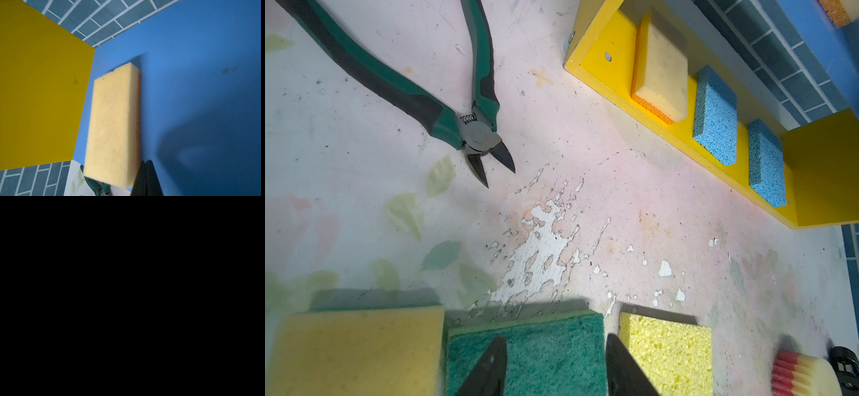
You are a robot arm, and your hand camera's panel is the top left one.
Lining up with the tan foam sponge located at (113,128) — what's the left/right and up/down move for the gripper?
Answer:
1.2 inches left, 0.4 inches up
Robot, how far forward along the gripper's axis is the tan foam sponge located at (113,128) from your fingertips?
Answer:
~1.3 inches
